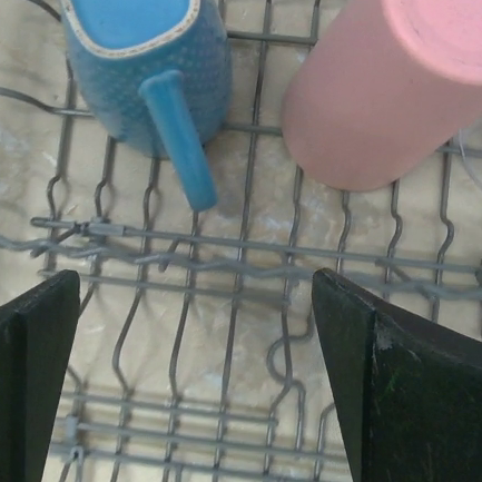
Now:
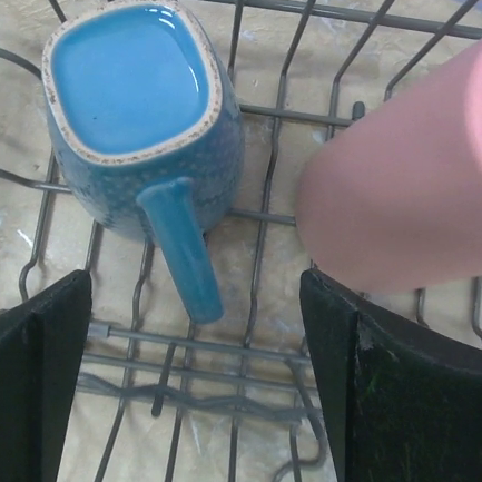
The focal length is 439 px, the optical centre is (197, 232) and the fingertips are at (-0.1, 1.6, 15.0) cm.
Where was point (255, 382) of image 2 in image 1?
[251, 270]
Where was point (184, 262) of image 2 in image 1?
[180, 147]
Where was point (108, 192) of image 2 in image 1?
[115, 85]
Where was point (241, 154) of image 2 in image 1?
[229, 71]
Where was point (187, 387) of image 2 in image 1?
[193, 277]
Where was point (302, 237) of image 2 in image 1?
[288, 146]
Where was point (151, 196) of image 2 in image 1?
[150, 87]
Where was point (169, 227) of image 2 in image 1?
[166, 117]
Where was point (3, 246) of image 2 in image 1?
[32, 166]
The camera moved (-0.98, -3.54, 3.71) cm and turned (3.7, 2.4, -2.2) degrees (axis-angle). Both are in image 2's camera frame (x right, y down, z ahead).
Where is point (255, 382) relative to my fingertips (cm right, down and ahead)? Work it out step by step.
Match in image 1: (251, 270)
Lens distortion: small
With the camera's turn undone = (251, 270) rotated by (-3.7, -2.4, 2.2) degrees = (231, 300)
Disparity in y = 300 - 382 = -82 px
Pixels from centre = 300 - 232 = 68 px
Depth = (focal length * move down - pixels from centre * move ahead) / disparity = (439 * (-3.54) - 68 * 3.71) / (-82) = (-1554.06 - 252.28) / (-82) = -1806.34 / (-82) = 22.0 cm
Right of the camera = (x - centre x) * depth / focal length = (255 - 197) * 22.0 / 439 = 2.9 cm
Down from the camera = (y - centre y) * depth / focal length = (382 - 232) * 22.0 / 439 = 7.5 cm
Offset = (right, down, depth) - fingertips = (2.9, 7.5, 22.0) - (-0.1, 1.6, 15.0) = (3.0, 5.9, 7.0) cm
Between the fingers? no
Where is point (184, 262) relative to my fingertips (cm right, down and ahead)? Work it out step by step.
Match in image 1: (180, 147)
Lens distortion: small
With the camera's turn undone = (180, 147) rotated by (-3.7, -2.4, 2.2) degrees = (165, 175)
Disparity in y = 175 - 262 = -87 px
Pixels from centre = 175 - 232 = -57 px
Depth = (focal length * move down - pixels from centre * move ahead) / disparity = (439 * (-3.54) - (-57) * 3.71) / (-87) = (-1554.06 - (-211.47)) / (-87) = -1342.59 / (-87) = 15.4 cm
Right of the camera = (x - centre x) * depth / focal length = (184 - 197) * 15.4 / 439 = -0.5 cm
Down from the camera = (y - centre y) * depth / focal length = (262 - 232) * 15.4 / 439 = 1.1 cm
Offset = (right, down, depth) - fingertips = (-0.5, 1.1, 15.4) - (-0.1, 1.6, 15.0) = (-0.4, -0.5, 0.4) cm
Between the fingers? maybe
